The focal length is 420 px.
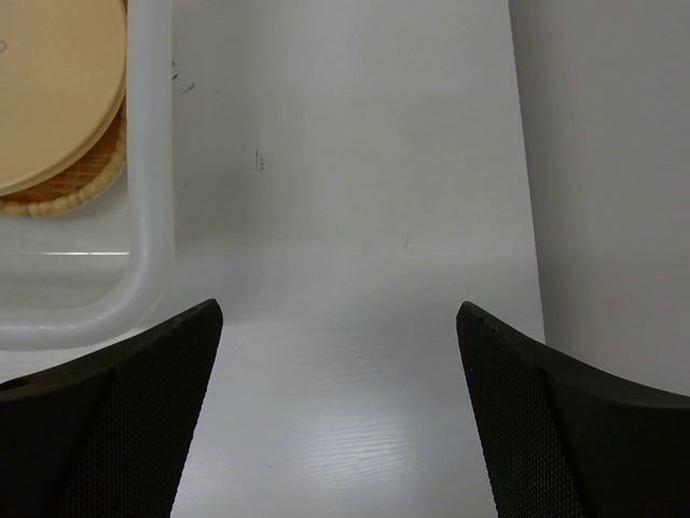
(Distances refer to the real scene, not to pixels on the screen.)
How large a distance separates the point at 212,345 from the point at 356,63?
0.933 feet

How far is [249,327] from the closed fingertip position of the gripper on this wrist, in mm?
186

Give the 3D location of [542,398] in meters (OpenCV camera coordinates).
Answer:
(0.036, 0.028, 0.081)

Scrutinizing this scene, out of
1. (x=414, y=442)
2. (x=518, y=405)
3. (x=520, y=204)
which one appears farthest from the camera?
(x=520, y=204)

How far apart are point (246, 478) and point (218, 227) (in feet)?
0.612

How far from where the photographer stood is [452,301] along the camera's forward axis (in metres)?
0.350

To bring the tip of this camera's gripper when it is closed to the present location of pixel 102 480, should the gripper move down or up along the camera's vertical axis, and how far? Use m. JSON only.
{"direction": "down", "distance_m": 0.024}

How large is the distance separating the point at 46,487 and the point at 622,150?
0.366 m

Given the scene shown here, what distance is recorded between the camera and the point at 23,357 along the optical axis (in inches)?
11.19

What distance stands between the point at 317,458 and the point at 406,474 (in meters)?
0.073

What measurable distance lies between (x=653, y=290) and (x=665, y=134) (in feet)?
0.349

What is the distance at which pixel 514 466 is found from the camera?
0.095m

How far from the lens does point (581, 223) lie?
354 millimetres

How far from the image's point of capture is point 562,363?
9.0cm

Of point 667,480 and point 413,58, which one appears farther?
point 413,58

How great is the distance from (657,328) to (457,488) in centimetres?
19.4

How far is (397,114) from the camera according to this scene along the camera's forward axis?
35.3 cm

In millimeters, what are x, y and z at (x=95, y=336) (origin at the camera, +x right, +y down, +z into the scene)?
(-113, 35, 183)

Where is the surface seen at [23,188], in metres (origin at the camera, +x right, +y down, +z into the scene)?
(-0.199, -0.041, 0.251)

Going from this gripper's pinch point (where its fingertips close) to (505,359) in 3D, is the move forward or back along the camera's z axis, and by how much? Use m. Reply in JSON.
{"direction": "back", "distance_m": 0.048}

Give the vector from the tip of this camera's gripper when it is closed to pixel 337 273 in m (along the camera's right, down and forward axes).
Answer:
(-0.007, -0.005, 0.184)

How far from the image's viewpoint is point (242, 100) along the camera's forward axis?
327 mm

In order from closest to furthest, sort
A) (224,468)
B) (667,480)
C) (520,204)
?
(667,480)
(224,468)
(520,204)

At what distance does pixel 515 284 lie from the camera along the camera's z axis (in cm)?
36.2

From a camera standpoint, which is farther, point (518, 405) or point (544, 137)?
point (544, 137)

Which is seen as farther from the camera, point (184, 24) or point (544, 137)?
point (544, 137)

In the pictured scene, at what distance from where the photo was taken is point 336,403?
32.5cm
